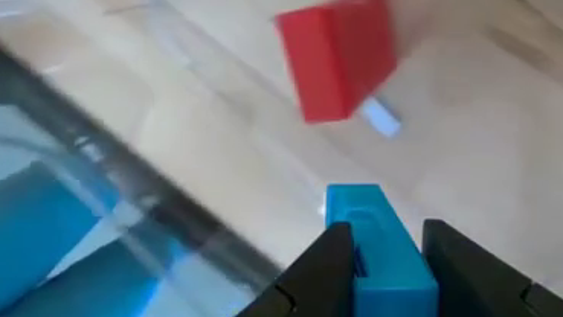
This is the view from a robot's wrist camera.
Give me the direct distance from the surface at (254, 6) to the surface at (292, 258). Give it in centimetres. 13 centimetres.
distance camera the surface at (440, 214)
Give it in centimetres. 22 centimetres.
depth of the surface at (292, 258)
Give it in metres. 0.27 metres.
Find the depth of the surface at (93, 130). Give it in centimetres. 30 centimetres.
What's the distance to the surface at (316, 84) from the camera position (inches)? 6 inches.
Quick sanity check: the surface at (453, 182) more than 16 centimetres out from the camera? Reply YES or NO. YES.
